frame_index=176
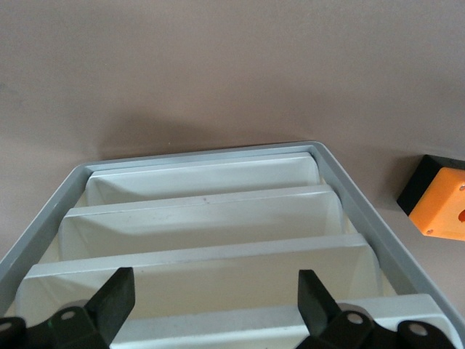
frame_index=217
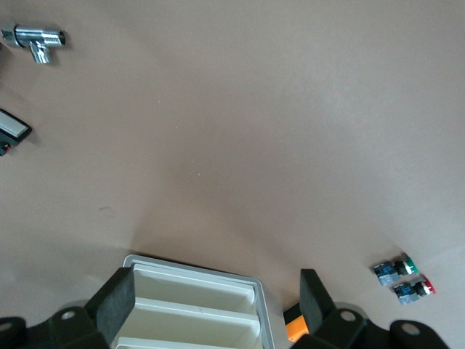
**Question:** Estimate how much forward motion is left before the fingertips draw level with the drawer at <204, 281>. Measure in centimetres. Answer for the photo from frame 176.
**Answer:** 4.4

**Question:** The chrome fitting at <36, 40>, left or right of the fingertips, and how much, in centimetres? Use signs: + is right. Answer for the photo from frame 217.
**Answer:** -21.2

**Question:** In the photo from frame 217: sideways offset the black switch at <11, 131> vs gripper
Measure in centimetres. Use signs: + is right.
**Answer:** -27.9

